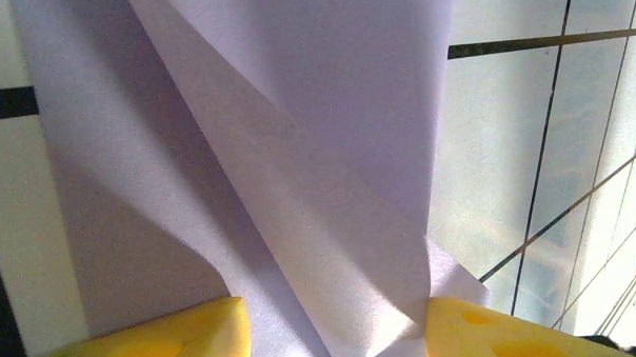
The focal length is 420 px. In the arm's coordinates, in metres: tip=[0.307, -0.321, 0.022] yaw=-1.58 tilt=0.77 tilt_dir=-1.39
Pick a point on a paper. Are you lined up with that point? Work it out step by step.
Paper: at (316, 122)
Where the gripper would land if it went straight down: (320, 306)
Gap right in the image ≈ 0.007 m
Gap up in the image ≈ 0.041 m
Image right, in the arm's axes = (cos(yaw), sin(yaw)) = (cos(-1.58), sin(-1.58)) = (-0.009, -1.000)
Image up, in the arm's axes = (-sin(yaw), cos(yaw)) = (1.000, -0.009)
Move = gap right × image right + gap up × image up = 0.007 × (-0.009, -1.000) + 0.041 × (1.000, -0.009) = (0.041, -0.007) m
Target = tip + move = (0.307, -0.321) + (0.041, -0.007) = (0.348, -0.328) m
Length of the move = √(0.041² + (-0.007)²) = 0.042 m
Lined up (within 0.02 m)? 0.042 ≥ 0.02, so no
